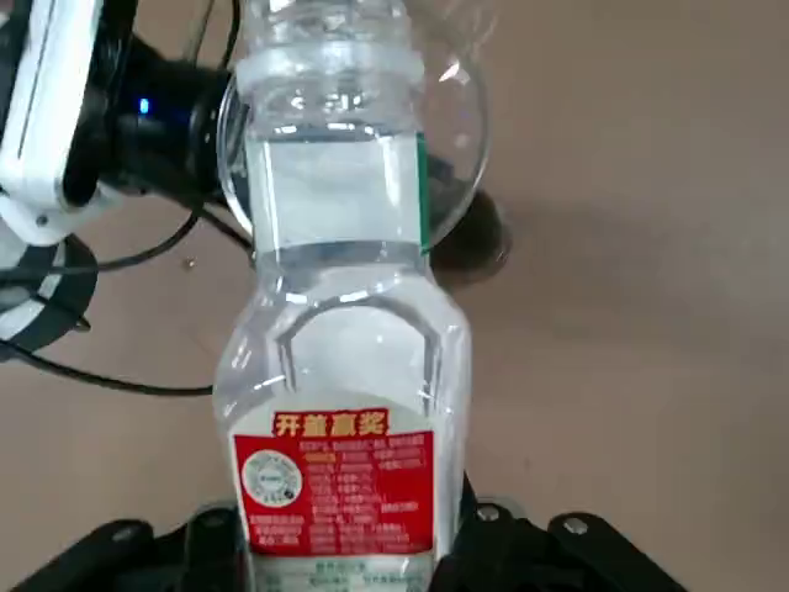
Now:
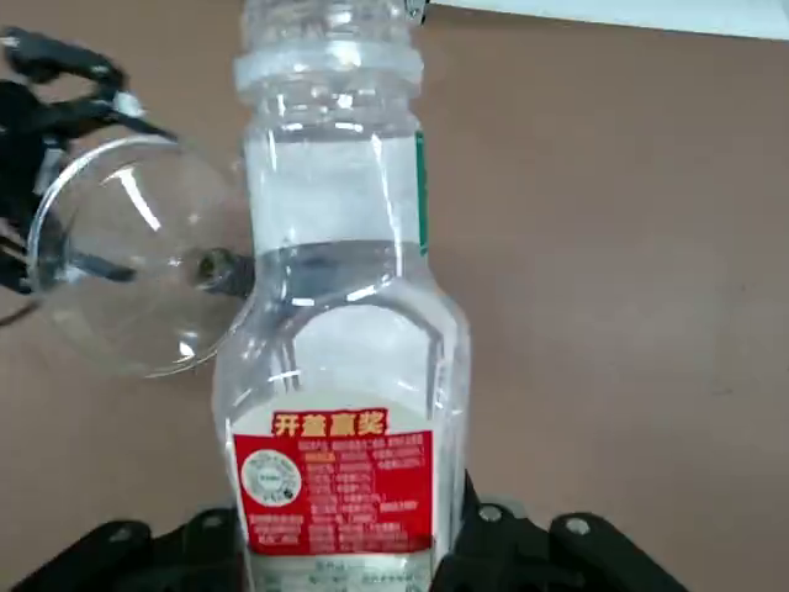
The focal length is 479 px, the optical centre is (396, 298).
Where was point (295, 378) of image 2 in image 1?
moved
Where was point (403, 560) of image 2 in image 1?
moved
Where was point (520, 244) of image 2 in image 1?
[692, 140]
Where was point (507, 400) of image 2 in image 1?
[702, 323]
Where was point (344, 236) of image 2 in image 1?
moved
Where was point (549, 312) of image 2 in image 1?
[742, 213]
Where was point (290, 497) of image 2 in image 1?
moved
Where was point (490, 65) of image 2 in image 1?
out of view
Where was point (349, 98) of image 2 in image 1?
moved
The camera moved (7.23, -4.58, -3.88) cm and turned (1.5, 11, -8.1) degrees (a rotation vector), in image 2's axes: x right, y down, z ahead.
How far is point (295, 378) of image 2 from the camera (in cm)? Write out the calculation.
In image 1: it moved, so can't triangulate
Depth by eye: about 9.4 cm
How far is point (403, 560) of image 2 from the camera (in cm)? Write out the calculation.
In image 1: it moved, so can't triangulate
Depth by eye: about 10.1 cm
